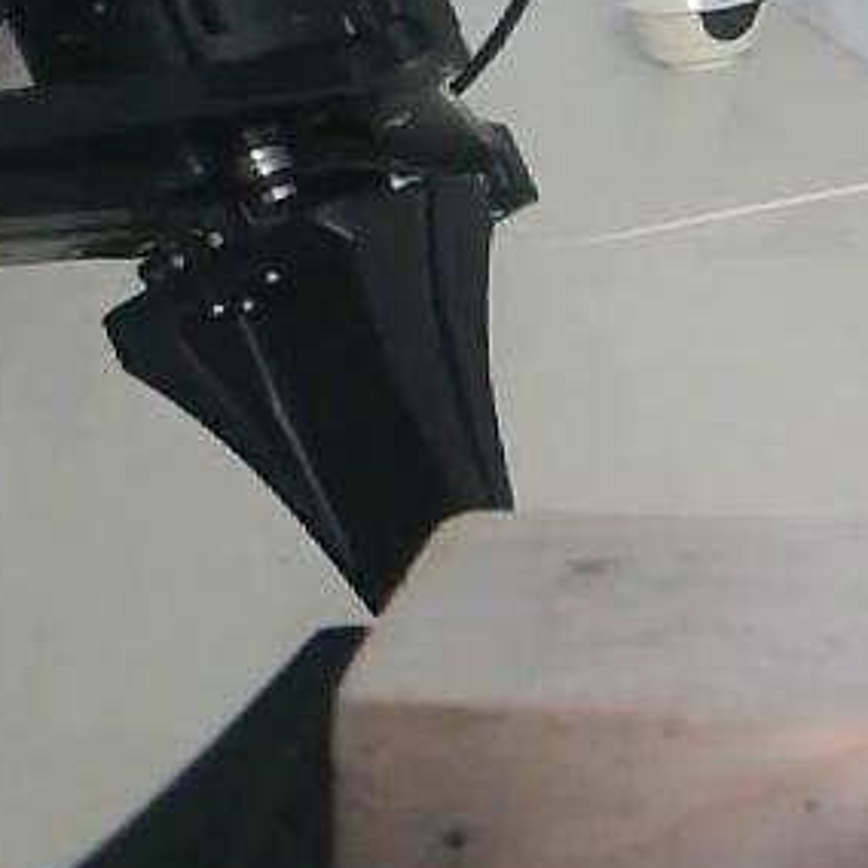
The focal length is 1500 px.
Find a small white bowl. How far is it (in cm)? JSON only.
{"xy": [695, 19], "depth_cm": 112.4}
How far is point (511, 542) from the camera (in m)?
0.12
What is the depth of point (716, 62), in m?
1.14
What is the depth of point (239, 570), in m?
0.61
